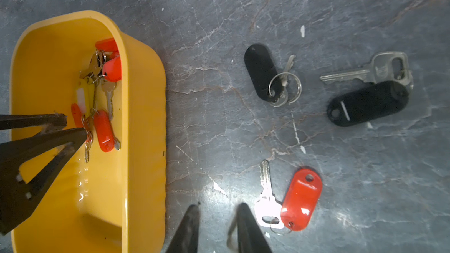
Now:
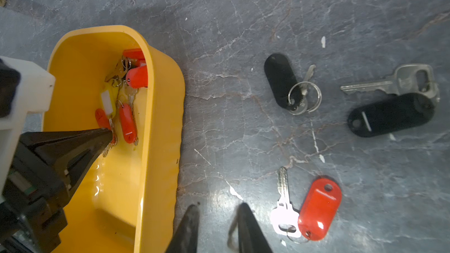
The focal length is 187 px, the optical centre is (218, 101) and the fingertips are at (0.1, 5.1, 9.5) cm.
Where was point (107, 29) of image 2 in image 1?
[75, 16]
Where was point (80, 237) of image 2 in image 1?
[65, 245]
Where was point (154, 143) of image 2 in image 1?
[133, 139]
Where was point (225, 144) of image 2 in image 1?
[207, 139]
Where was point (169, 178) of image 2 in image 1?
[155, 173]
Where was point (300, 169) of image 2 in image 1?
[282, 161]
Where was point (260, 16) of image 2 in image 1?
[239, 5]
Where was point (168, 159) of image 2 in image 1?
[152, 153]
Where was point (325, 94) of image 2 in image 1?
[305, 84]
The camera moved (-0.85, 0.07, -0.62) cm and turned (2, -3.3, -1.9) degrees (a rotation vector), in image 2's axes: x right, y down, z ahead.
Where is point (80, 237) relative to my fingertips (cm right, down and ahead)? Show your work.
Same point in image 1: (65, 245)
Lens distortion: small
With the camera's turn undone = (65, 245) rotated by (-2, 3.3, 1.9) degrees = (74, 244)
Parallax in y = 244 - 237 = 7 px, too small to triangulate
Estimated depth ≈ 22.9 cm
Right of the camera ≈ -16.9 cm
Down from the camera ≈ 15.5 cm
From the fingertips = (right, down, depth) - fingertips = (-16.9, 15.5, 22.9) - (0.1, 5.1, 9.5) = (-17.0, 10.4, 13.4) cm
Would the fingertips close on that exact spot? no
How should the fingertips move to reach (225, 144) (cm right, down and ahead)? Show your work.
Same point in image 1: (207, 139)
Lens distortion: small
With the camera's turn undone = (207, 139) rotated by (-2, 3.3, 1.9) degrees = (216, 146)
Parallax in x = 216 - 225 = -9 px, too small to triangulate
Estimated depth ≈ 19.0 cm
Right of the camera ≈ 0.8 cm
Down from the camera ≈ 4.1 cm
From the fingertips = (right, down, depth) - fingertips = (0.8, 4.1, 19.0) - (0.1, 5.1, 9.5) = (0.7, -1.0, 9.5) cm
Would the fingertips close on that exact spot? no
